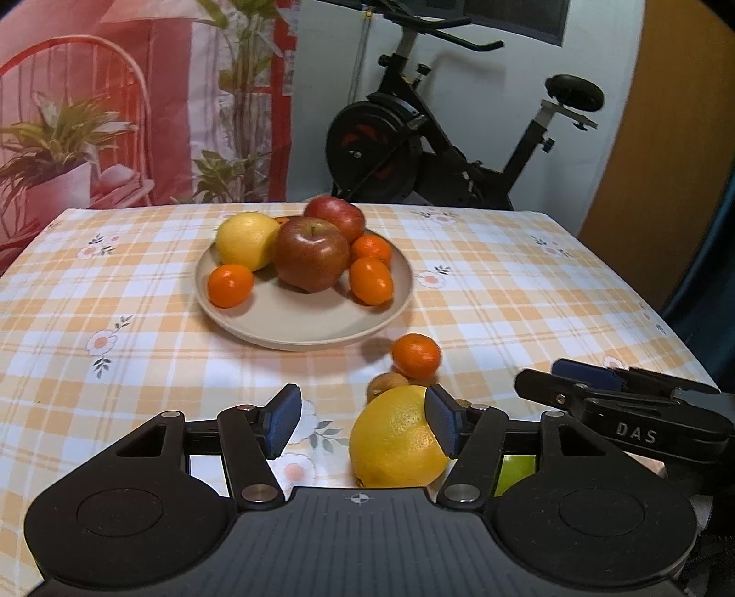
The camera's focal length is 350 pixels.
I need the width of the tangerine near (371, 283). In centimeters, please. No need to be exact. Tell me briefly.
4 centimeters or so.

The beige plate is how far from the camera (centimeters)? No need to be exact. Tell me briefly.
Around 28 centimeters.

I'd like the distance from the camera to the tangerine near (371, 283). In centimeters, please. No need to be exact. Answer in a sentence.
It's about 29 centimeters away.

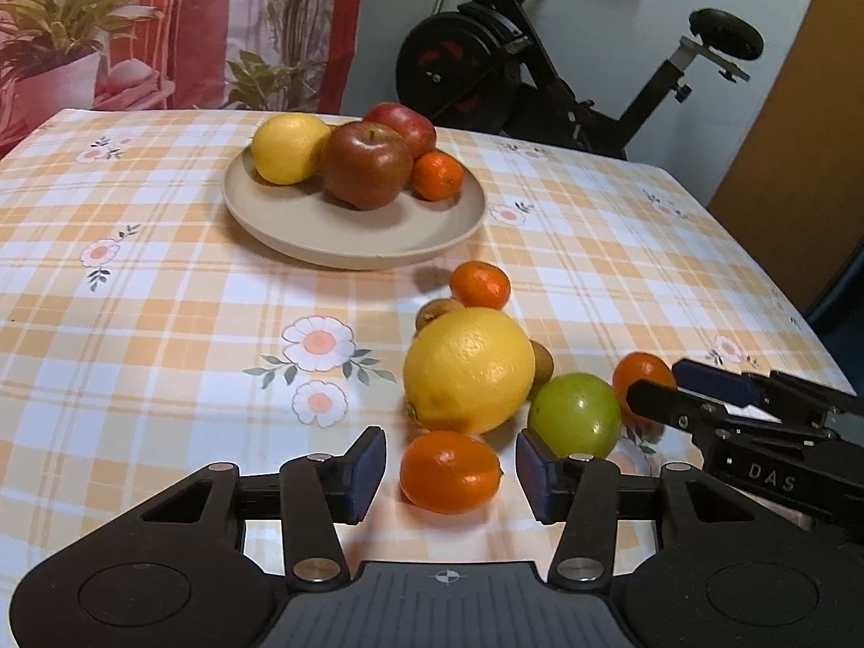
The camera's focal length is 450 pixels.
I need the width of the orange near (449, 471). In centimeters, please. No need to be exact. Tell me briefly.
4 centimeters or so.

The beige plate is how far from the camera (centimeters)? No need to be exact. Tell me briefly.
Around 29 centimeters.

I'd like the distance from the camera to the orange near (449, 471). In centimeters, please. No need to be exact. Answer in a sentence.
It's about 17 centimeters away.

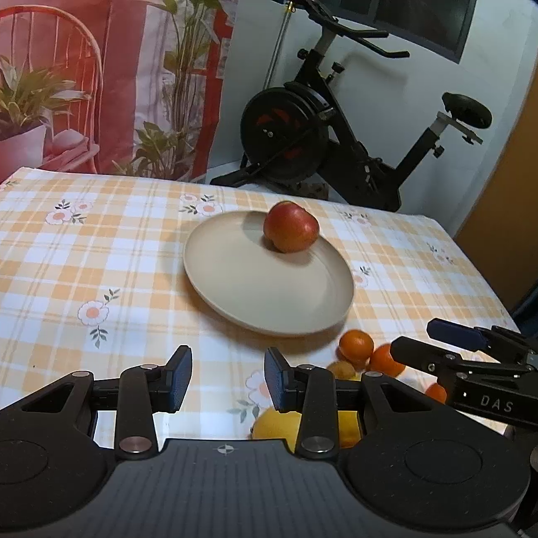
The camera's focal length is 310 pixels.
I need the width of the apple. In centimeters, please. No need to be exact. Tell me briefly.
7 centimeters or so.

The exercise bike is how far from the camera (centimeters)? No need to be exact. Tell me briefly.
Around 130 centimeters.

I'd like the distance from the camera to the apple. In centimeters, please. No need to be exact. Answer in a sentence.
It's about 35 centimeters away.

